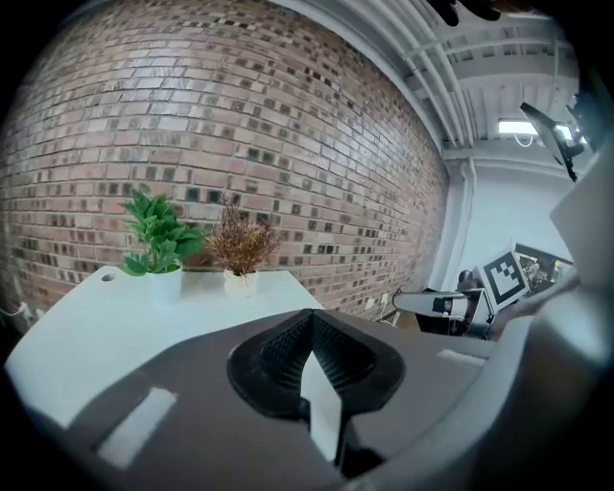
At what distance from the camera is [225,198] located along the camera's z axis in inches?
18.44

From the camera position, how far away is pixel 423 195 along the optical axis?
4.301 feet

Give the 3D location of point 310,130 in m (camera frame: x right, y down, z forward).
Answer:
(0.004, -0.504, 0.555)

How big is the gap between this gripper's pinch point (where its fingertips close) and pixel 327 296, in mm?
802

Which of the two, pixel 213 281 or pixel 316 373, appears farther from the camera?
pixel 213 281

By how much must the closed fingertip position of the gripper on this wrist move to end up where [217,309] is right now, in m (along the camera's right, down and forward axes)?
(-0.247, 0.120, 0.209)

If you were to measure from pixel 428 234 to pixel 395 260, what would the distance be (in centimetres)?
95.6

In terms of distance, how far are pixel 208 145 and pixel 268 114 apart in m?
0.26

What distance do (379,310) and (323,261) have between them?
102.6cm

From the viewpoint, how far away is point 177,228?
0.27 metres

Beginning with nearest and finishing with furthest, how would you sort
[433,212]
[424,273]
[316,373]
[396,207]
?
[316,373] < [396,207] < [433,212] < [424,273]

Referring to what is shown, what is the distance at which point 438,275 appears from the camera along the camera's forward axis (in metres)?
2.24

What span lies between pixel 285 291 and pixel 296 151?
565mm

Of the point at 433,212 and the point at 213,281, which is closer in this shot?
the point at 213,281

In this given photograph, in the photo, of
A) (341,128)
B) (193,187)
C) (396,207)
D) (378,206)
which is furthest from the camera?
(396,207)

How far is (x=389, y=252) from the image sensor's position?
1.12 m

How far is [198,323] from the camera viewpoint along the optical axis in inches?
9.99

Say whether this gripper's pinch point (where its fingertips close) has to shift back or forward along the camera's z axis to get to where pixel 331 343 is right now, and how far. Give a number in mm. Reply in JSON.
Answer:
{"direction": "back", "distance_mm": 28}

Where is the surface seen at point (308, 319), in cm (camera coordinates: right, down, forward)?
(-0.1, 5.6, 9.8)

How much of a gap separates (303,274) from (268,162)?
53.9 centimetres

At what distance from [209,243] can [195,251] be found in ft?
0.26

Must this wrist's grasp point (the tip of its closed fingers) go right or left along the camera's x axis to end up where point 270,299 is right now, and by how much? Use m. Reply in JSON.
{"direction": "left", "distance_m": 0.129}

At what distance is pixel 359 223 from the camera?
846mm

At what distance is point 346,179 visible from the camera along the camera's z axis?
2.368 feet

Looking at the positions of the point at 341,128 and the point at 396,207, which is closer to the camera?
the point at 341,128

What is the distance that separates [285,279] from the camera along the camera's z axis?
1.889 ft

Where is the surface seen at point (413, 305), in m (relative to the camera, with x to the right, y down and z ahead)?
(0.150, 0.090, 0.172)
